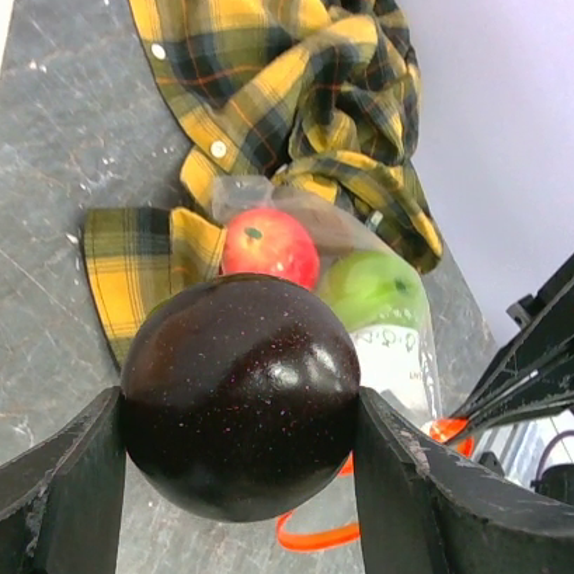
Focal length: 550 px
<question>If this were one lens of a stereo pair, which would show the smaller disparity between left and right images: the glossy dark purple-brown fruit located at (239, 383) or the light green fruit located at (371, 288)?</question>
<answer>the light green fruit</answer>
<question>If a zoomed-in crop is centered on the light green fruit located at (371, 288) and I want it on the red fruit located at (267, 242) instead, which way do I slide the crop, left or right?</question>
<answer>left</answer>
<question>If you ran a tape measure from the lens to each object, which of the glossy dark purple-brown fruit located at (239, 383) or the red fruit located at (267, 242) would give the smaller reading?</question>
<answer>the glossy dark purple-brown fruit</answer>
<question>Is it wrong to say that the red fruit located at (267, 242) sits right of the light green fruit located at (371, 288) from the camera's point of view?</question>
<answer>yes</answer>
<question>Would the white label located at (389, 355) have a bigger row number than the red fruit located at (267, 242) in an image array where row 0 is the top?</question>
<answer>yes</answer>
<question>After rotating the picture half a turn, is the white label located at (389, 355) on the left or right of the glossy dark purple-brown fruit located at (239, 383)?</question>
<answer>left</answer>
